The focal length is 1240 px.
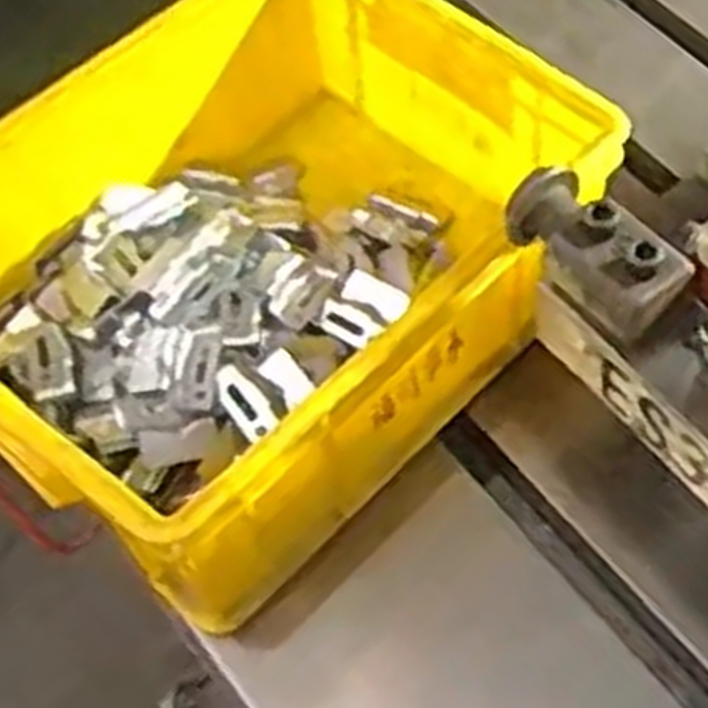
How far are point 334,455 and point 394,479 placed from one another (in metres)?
0.049

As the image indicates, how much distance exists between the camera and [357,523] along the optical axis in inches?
26.69

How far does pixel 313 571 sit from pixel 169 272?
0.178 m

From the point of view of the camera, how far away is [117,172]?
774 mm

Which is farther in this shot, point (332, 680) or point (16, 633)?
point (16, 633)

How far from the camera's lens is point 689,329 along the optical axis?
572 mm

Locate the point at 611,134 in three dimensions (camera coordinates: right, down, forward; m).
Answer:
(0.139, -0.119, 0.660)

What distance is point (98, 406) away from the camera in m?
0.662

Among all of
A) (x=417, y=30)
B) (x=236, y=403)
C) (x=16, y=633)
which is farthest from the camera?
(x=16, y=633)

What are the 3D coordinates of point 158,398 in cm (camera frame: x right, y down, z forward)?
(-9.8, 2.3, 65.3)

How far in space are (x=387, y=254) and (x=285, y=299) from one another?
8.4 cm

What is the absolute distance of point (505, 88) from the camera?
714 mm

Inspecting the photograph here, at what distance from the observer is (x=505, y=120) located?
0.737 m

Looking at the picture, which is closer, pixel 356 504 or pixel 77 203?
pixel 356 504

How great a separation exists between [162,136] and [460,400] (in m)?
0.250

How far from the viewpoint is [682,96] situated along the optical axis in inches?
33.33

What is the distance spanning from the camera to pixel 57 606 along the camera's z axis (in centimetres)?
173.6

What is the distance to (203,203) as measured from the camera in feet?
2.410

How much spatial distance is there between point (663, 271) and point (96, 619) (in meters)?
1.340

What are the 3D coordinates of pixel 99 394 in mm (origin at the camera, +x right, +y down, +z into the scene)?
(-129, 21, 667)

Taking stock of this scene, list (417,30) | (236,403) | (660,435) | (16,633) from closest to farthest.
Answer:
(660,435), (236,403), (417,30), (16,633)

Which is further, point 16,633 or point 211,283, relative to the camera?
point 16,633

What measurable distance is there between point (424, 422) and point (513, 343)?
0.074 m
